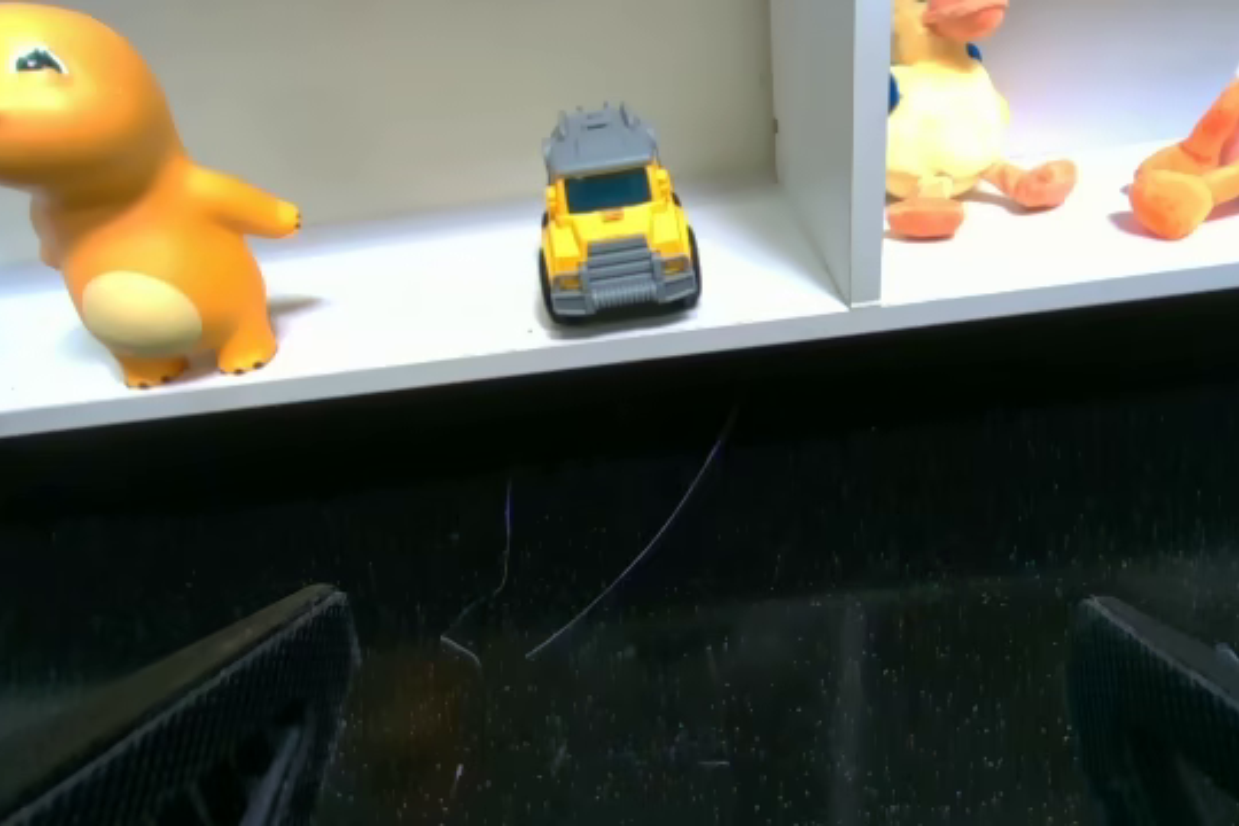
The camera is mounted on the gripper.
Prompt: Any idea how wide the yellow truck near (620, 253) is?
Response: 54 mm.

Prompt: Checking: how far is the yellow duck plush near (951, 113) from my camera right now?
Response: 325 mm.

